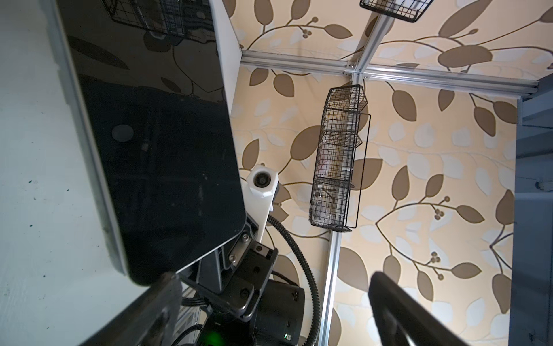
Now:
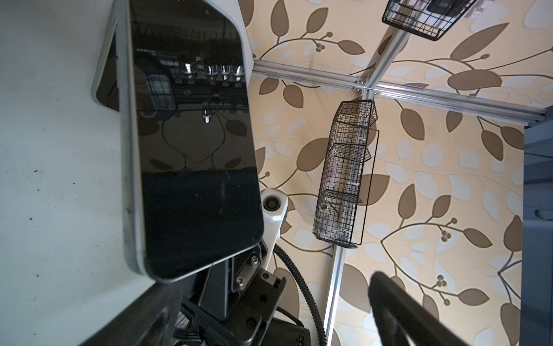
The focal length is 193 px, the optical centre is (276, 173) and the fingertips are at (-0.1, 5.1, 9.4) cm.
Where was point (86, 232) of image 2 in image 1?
[86, 233]
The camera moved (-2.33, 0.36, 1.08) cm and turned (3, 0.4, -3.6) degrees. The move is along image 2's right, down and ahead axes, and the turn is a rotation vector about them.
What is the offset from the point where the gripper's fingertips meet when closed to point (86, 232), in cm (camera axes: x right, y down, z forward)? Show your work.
Match in image 1: (86, 233)
Lens distortion: small
Without the rotation = (86, 233) rotated by (-3, -0.4, 3.6) degrees = (76, 232)
Shift in x = 76 - 86 = -10 px
Pixels from centre = 76 - 276 = -200 px
Depth = (focal length · move right - pixels from centre · move ahead) / shift = (193 · (-2.33) - (-200) · 1.08) / (-10) = (-449.69 - (-216)) / (-10) = -233.69 / (-10) = 23.4 cm
Right of the camera ≈ -23.1 cm
Down from the camera ≈ 6.7 cm
Offset = (right, down, depth) - fingertips = (-23.1, 6.7, 23.4) - (-0.1, 5.1, 9.4) = (-23.0, 1.6, 14.0) cm
If I closed now, would that point be between the fingertips? no
